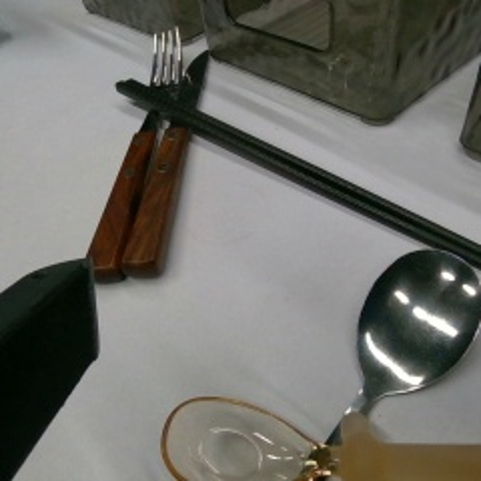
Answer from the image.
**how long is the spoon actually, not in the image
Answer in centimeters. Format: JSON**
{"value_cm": 5.3}

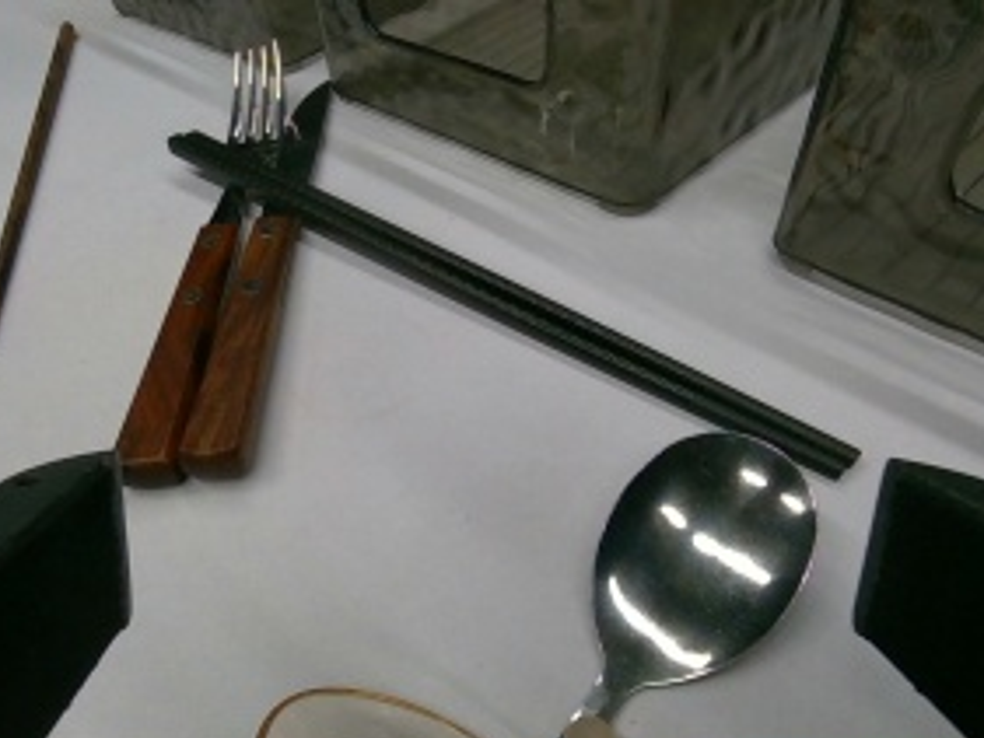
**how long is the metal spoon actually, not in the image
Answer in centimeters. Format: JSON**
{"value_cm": 5.8}

